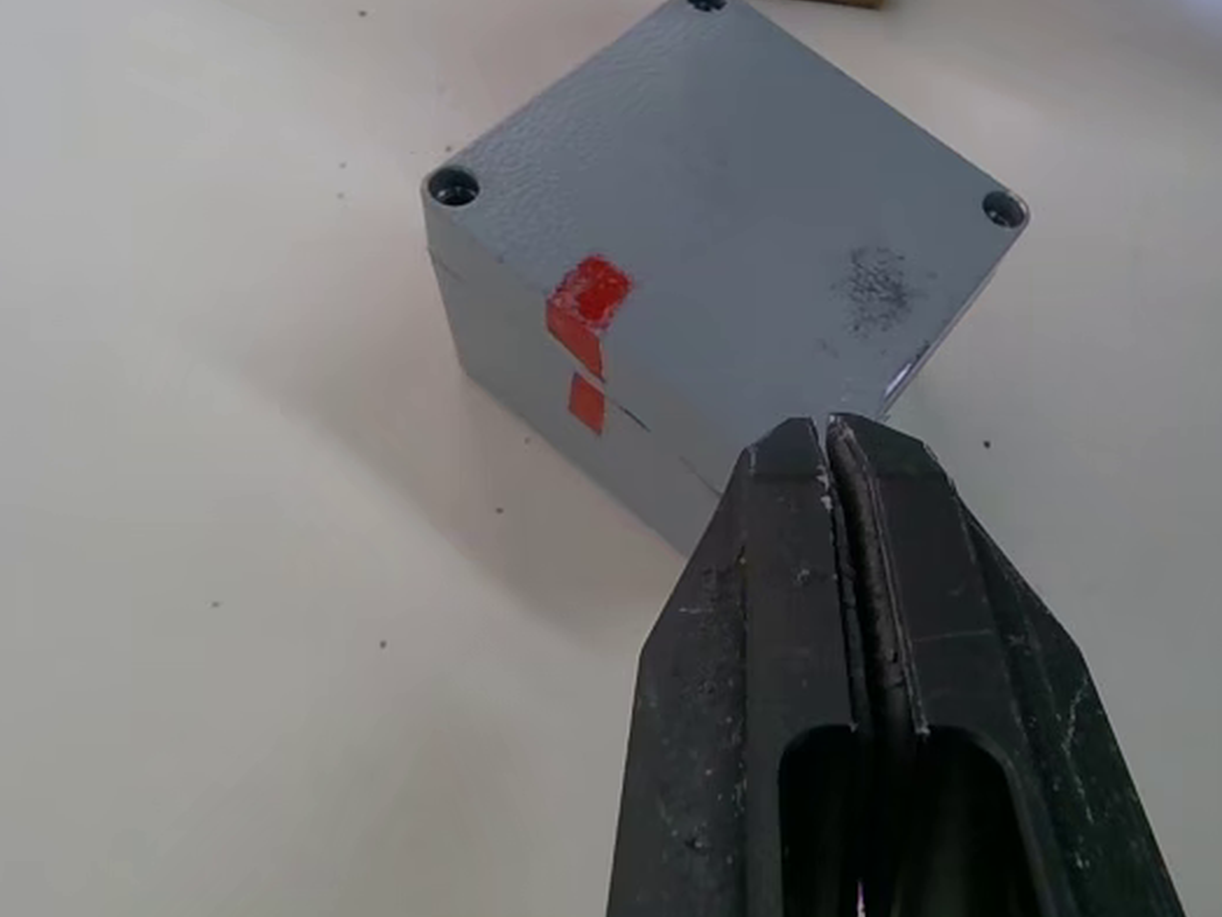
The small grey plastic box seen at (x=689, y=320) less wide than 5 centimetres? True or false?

false

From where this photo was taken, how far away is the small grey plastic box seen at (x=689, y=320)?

13.9 centimetres

